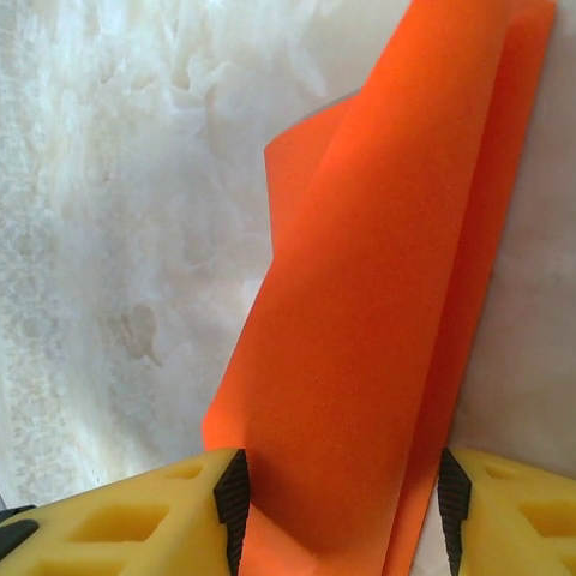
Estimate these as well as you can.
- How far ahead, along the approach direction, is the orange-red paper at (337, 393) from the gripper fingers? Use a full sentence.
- The fingertips would draw level with the orange-red paper at (337, 393) after a forward move of 0.9 cm.
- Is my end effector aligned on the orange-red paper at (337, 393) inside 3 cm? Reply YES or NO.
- YES
